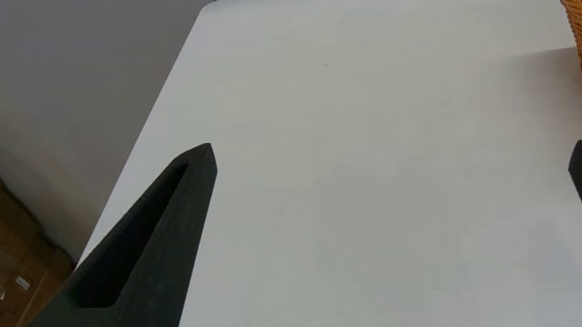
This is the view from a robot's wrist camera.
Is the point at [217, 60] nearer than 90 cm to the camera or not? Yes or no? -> Yes.
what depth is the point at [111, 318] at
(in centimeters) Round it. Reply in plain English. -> 8 cm.
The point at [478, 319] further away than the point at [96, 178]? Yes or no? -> No.
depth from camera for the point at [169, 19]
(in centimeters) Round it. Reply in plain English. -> Its depth is about 73 cm.
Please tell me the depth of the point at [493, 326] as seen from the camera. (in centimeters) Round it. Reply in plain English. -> The depth is 27 cm.
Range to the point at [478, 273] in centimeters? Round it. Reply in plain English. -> Looks like 30 cm.
